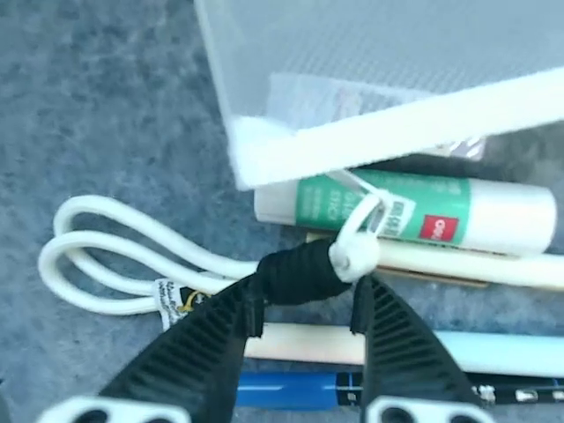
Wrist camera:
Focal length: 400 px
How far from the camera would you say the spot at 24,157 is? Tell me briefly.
About 14.8 centimeters.
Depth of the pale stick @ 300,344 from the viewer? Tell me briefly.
About 14.1 centimeters.
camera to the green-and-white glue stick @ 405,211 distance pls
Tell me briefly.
I'd say 10.9 centimeters.
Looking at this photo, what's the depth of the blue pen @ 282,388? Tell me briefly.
Maybe 14.4 centimeters.
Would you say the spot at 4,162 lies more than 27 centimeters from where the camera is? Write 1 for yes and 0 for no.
0
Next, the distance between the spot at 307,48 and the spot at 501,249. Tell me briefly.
I'd say 8.2 centimeters.
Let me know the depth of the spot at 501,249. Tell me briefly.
That's 11.3 centimeters.
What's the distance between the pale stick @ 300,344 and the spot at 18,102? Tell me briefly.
13.3 centimeters or so.
